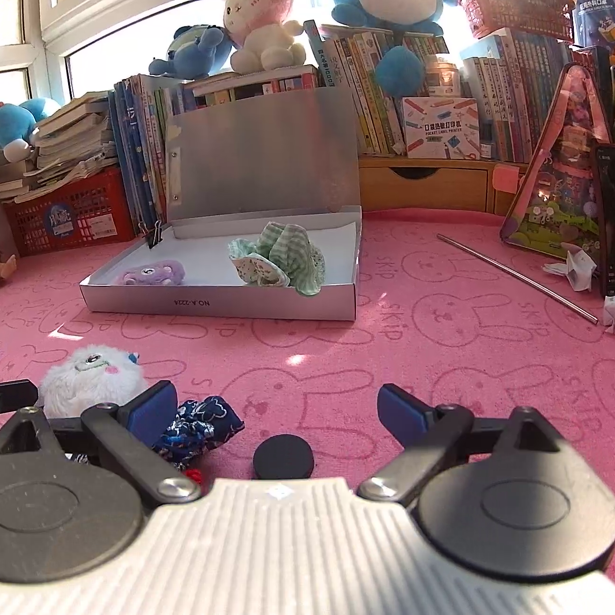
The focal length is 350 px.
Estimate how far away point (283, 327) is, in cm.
29.7
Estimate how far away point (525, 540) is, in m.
0.03
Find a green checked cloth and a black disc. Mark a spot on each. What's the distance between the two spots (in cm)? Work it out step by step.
Green checked cloth: pixel (283, 257), depth ≈ 29.5 cm
Black disc: pixel (285, 455), depth ≈ 17.8 cm
Difference in the image plane ≈ 12.1 cm
Depth difference = 29.5 - 17.8 = 11.7 cm
Straight-line distance = √(difference in the image plane² + depth difference²) = √(12.1² + 11.7²) = 16.8 cm
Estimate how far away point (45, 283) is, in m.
0.48
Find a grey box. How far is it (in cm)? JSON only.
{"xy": [251, 163], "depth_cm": 51.0}
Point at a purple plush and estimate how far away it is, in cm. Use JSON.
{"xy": [164, 272], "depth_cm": 35.6}
